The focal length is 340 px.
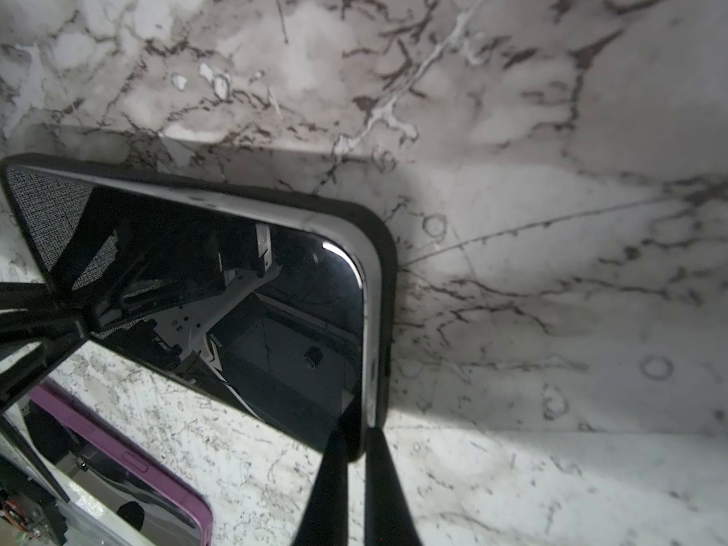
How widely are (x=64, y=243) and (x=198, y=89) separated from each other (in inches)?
3.19

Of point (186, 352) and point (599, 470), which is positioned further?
point (186, 352)

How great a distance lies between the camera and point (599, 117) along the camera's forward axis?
6.0 centimetres

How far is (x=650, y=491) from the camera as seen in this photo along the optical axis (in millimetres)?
85

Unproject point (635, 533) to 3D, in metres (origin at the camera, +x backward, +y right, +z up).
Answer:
(-0.092, 0.070, -0.062)

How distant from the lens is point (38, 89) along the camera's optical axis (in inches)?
4.41

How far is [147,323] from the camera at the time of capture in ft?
0.410

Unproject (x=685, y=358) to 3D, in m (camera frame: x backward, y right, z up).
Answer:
(-0.070, 0.065, -0.016)

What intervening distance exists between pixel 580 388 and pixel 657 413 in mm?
15

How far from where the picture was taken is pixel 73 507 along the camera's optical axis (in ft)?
0.983

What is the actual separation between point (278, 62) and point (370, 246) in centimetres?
4.6

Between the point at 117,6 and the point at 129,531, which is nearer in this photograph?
the point at 117,6

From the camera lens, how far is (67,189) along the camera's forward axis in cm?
10.7

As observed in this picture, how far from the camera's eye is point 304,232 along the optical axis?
3.16 inches

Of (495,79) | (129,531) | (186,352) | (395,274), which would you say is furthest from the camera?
(129,531)

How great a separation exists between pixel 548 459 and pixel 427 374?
0.037 metres

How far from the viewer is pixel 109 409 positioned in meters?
0.190

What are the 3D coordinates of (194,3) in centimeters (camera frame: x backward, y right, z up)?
(-7.9, -4.1, 6.2)

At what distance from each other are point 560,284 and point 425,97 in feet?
0.154

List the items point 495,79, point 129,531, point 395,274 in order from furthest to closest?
point 129,531 → point 395,274 → point 495,79

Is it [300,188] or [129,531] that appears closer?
[300,188]

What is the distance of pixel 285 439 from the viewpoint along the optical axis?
5.35 inches

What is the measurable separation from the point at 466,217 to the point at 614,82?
0.109 feet
